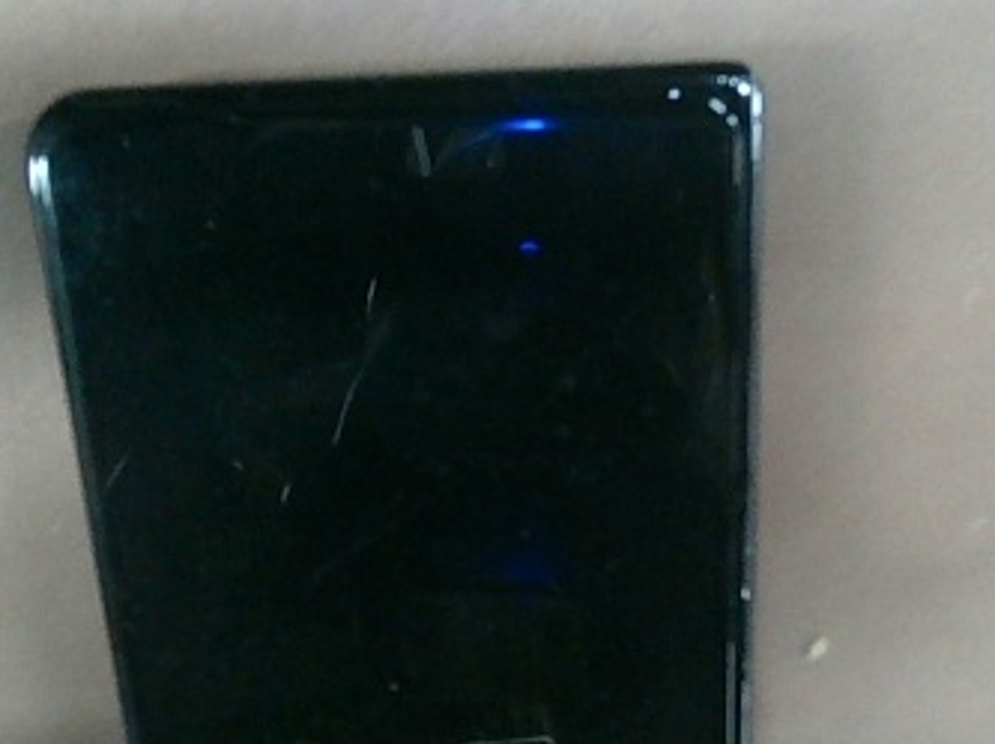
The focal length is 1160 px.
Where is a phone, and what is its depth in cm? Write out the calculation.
Position in the image: (404, 339)
Edges: (103, 597), (748, 597)
Span in pixels = 748 - 103 = 645 px
True span ≈ 6.8 cm
Depth = focal length · true span / span in pixels = 1160 · 6.8 / 645 = 12.2 cm
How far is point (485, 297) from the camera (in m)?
0.111
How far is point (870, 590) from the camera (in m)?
0.142
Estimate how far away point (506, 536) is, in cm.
11.9
